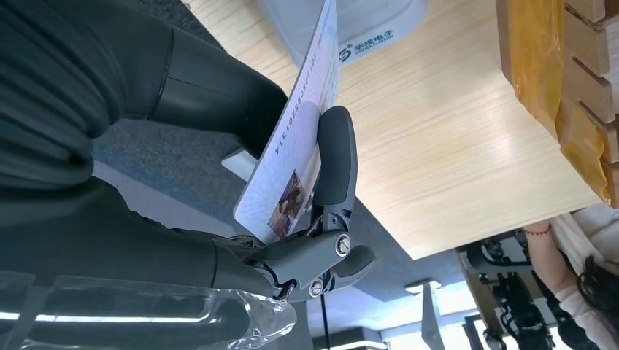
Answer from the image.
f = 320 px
point-to-point distance the point at (x=303, y=39)–the point at (x=616, y=173) (centimeters): 18.9
proximity winner the point at (x=364, y=159) vs the point at (x=295, y=59): point at (x=295, y=59)
depth of the point at (x=303, y=39) (centimeters): 18.5
the point at (x=616, y=173) camera range (centimeters): 17.0
the point at (x=295, y=59) / the point at (x=364, y=159) distance (centimeters): 15.8
